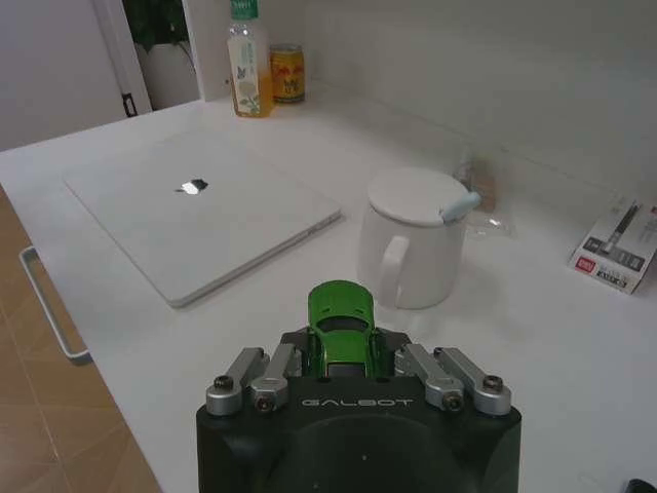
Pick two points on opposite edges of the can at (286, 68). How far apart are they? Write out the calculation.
Real size ≈ 9.4 cm
Edges: (285, 44), (289, 102)
Apparent size = √((289 - 285)² + (102 - 44)²) = 58 px
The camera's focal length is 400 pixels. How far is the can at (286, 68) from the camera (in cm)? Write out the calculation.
Depth = focal length × real size / apparent size = 400 × 9.4 / 58 = 64.8 cm
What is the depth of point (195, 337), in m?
0.330
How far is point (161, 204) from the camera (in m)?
0.457
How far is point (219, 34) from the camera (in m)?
0.679
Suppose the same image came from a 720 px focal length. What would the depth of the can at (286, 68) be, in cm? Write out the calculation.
Depth = focal length × real size / apparent size = 720 × 9.4 / 58 = 116.7 cm
